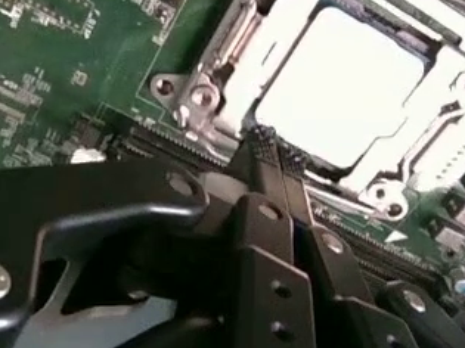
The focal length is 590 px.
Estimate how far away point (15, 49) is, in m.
0.186
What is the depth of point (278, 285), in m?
0.094
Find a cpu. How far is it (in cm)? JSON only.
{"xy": [347, 80], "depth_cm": 18.0}
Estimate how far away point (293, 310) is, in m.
0.089
